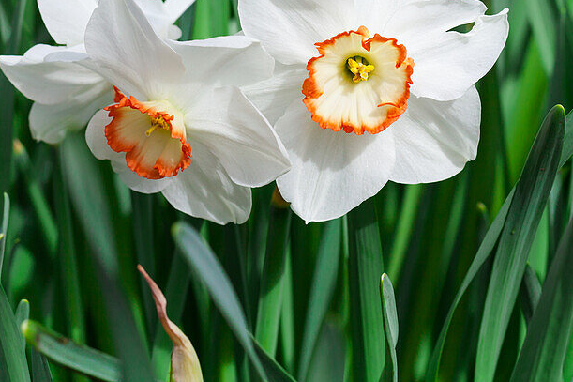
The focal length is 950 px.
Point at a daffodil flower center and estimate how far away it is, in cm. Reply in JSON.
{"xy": [357, 83], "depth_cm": 24.8}
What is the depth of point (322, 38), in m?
0.250
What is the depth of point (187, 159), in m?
0.246
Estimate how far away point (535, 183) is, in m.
0.243
